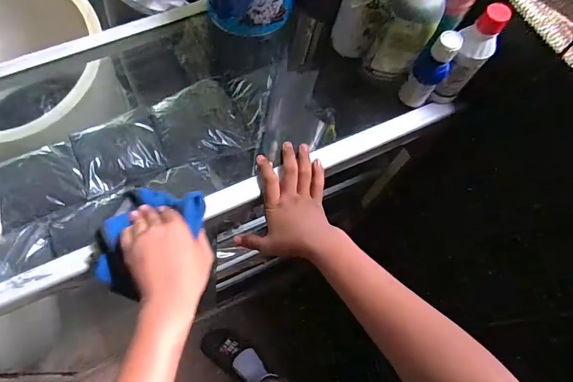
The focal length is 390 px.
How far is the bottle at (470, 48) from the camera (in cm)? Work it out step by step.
Edge pixels: (496, 1), (447, 103)
Physical size: about 15.8 cm
Size in the image = sqrt((496 - 447)^2 + (103 - 1)^2) = 113 px
Distance = focal length * physical size / size in the image = 390 * 15.8 / 113 = 54.5 cm
